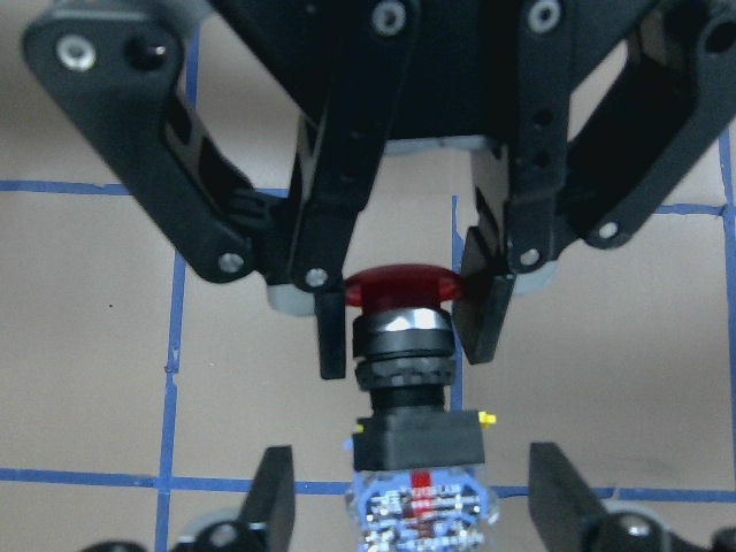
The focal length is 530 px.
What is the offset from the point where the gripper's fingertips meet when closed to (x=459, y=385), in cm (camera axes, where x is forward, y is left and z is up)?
(28.5, -6.0, -3.5)

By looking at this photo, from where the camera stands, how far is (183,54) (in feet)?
0.306

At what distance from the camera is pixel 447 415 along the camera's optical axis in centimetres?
13.6

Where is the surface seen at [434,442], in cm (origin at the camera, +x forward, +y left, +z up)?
(13.4, -1.5, -4.3)

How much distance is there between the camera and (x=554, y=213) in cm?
13.1

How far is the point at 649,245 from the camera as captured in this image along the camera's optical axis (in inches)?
18.03

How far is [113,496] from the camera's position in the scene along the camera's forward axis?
0.433 metres

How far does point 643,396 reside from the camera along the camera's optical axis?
0.443 metres

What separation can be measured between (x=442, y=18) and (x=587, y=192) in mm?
59

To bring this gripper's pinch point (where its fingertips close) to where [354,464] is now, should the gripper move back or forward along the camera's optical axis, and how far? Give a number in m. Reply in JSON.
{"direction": "back", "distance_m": 0.021}

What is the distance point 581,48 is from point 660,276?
0.416m

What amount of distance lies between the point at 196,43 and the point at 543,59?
0.461 meters

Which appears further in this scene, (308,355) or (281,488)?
(308,355)

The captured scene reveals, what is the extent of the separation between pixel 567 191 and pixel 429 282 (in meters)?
0.041

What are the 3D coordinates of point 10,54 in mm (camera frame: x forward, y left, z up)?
(477, 329, 197)

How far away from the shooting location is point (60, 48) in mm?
85

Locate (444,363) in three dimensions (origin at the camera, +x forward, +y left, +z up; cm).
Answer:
(13.8, -1.8, -2.4)

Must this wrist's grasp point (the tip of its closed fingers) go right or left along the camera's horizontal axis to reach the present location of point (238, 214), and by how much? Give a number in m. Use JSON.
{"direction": "left", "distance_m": 0.043}

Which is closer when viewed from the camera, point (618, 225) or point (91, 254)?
point (618, 225)

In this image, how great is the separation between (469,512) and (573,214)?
80 mm

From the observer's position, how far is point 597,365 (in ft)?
1.464

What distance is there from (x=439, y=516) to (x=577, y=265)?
1.187ft

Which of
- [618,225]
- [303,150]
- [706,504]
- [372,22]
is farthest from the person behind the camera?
[706,504]

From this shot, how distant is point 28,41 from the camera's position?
84 mm

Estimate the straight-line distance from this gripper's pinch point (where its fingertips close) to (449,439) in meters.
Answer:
0.031

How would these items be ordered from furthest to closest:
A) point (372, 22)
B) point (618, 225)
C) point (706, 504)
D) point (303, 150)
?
1. point (706, 504)
2. point (618, 225)
3. point (303, 150)
4. point (372, 22)

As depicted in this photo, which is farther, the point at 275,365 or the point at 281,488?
the point at 275,365
